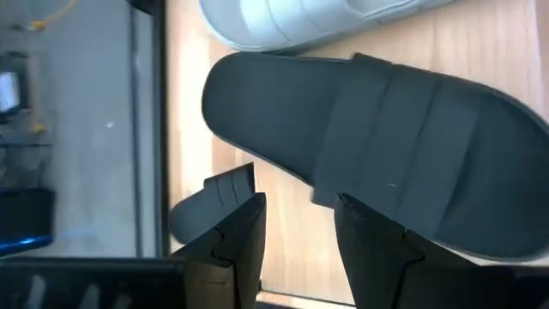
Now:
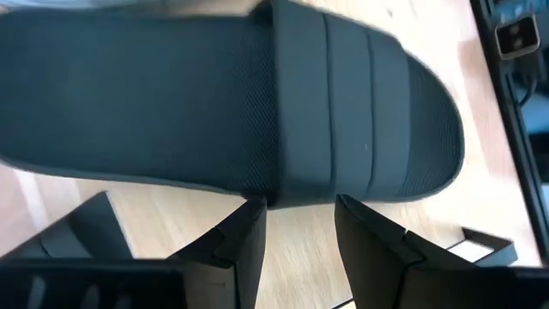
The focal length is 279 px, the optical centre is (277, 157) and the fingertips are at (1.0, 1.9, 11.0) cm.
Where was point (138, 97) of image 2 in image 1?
[271, 110]
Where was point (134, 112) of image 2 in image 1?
[267, 118]
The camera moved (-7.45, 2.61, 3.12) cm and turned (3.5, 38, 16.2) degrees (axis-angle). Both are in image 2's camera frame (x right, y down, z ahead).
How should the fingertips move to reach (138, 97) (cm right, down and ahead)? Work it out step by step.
In image 1: (271, 110)
Lens distortion: small
Without the rotation = (271, 110) rotated by (-3.5, -38, -16.2) degrees = (37, 153)
Shift in x = 37 - 138 = -101 px
Pixels from centre = 37 - 277 = -240 px
Depth = (focal length * move right - pixels from centre * move ahead) / shift = (279 * (-7.45) - (-240) * 3.12) / (-101) = (-2078.55 - (-748.8)) / (-101) = -1329.75 / (-101) = 13.2 cm
Right of the camera = (x - centre x) * depth / focal length = (138 - 277) * 13.2 / 279 = -6.6 cm
Down from the camera = (y - centre y) * depth / focal length = (97 - 157) * 13.2 / 279 = -2.8 cm
Offset = (right, down, depth) - fingertips = (-6.6, -2.8, 13.2) - (1.0, 1.9, 11.0) = (-7.6, -4.7, 2.2) cm
Between the fingers? no
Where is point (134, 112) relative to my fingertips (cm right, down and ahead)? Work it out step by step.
In image 1: (267, 118)
Lens distortion: small
Without the rotation = (267, 118) rotated by (-3.5, -38, -16.2) degrees = (33, 164)
Shift in x = 33 - 134 = -101 px
Pixels from centre = 33 - 277 = -244 px
Depth = (focal length * move right - pixels from centre * move ahead) / shift = (279 * (-7.45) - (-244) * 3.12) / (-101) = (-2078.55 - (-761.28)) / (-101) = -1317.27 / (-101) = 13.0 cm
Right of the camera = (x - centre x) * depth / focal length = (134 - 277) * 13.0 / 279 = -6.7 cm
Down from the camera = (y - centre y) * depth / focal length = (112 - 157) * 13.0 / 279 = -2.1 cm
Offset = (right, down, depth) - fingertips = (-6.7, -2.1, 13.0) - (1.0, 1.9, 11.0) = (-7.7, -4.0, 2.0) cm
Between the fingers? no
